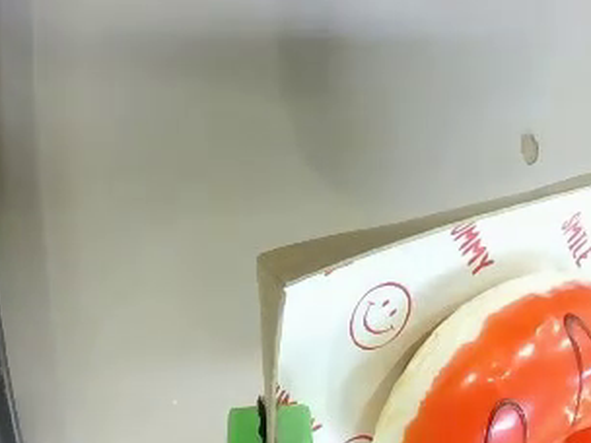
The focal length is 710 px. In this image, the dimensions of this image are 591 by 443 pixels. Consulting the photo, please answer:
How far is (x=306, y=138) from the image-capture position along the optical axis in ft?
1.049

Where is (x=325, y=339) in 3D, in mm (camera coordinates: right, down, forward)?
(6, 25, 149)

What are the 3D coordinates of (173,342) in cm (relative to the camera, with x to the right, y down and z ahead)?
(-6.0, 6.0, 34.1)

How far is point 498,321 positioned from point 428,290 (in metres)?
0.018

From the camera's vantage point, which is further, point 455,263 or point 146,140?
point 146,140

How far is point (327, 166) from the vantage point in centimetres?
32.6

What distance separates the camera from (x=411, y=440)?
0.157 m

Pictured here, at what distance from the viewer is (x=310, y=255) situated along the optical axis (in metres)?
0.143

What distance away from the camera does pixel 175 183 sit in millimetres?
315

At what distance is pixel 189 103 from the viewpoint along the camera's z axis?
30.5cm

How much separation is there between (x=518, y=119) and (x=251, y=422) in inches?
9.87

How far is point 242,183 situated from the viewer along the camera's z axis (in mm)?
321

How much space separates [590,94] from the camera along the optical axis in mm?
337

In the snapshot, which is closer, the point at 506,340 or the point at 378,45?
the point at 506,340

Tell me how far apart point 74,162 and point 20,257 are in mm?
54

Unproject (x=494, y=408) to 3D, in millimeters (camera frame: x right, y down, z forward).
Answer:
(45, 42, 151)

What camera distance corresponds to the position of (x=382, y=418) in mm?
163

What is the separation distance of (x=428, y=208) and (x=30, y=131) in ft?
0.628

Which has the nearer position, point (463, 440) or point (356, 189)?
point (463, 440)

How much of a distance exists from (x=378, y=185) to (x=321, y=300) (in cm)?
19.4

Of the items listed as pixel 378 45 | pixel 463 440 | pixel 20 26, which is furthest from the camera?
pixel 378 45

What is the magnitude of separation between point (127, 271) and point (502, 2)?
0.218m

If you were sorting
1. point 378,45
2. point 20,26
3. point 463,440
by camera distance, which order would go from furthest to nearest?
1. point 378,45
2. point 20,26
3. point 463,440
